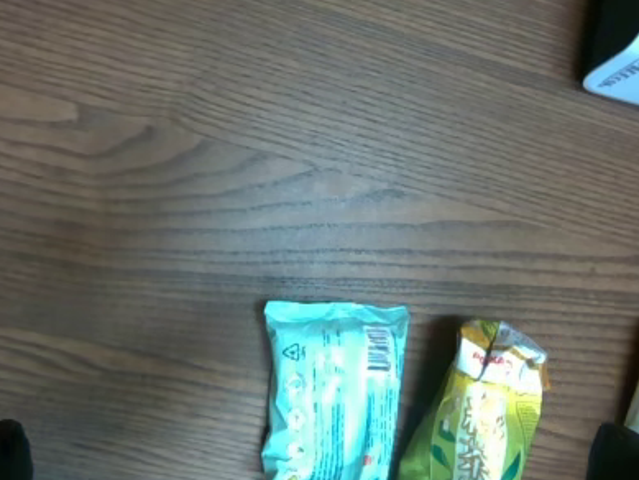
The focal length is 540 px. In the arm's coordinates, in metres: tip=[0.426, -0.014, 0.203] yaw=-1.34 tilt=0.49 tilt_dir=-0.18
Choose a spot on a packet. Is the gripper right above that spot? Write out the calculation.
Packet: at (337, 341)
Spot straight below the gripper: (224, 318)
Gap right in the picture ≈ 0.059 m
Gap up in the picture ≈ -0.011 m
Picture right, in the arm's axes = (cos(yaw), sin(yaw)) = (cos(-1.34), sin(-1.34)) = (0.229, -0.973)
Picture up, in the arm's axes = (-sin(yaw), cos(yaw)) = (0.973, 0.229)
Move = gap right · picture right + gap up · picture up = 0.059 · (0.229, -0.973) + (-0.011) · (0.973, 0.229) = (0.003, -0.060) m
Target = tip + move = (0.426, -0.014) + (0.003, -0.060) = (0.429, -0.074) m
Length of the move = √(0.003² + (-0.060)²) = 0.060 m
Lined up (within 0.02 m)? 0.060 ≥ 0.02, so no
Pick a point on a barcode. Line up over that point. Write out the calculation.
Barcode: at (376, 334)
Spot straight below the gripper: (224, 318)
Gap right in the picture ≈ 0.082 m
Gap up in the picture ≈ -0.008 m
Picture right, in the arm's axes = (cos(yaw), sin(yaw)) = (cos(-1.34), sin(-1.34)) = (0.229, -0.973)
Picture up, in the arm's axes = (-sin(yaw), cos(yaw)) = (0.973, 0.229)
Move = gap right · picture right + gap up · picture up = 0.082 · (0.229, -0.973) + (-0.008) · (0.973, 0.229) = (0.011, -0.082) m
Target = tip + move = (0.426, -0.014) + (0.011, -0.082) = (0.437, -0.096) m
Length of the move = √(0.011² + (-0.082)²) = 0.083 m
Already lined up (within 0.02 m)? 0.083 ≥ 0.02, so no
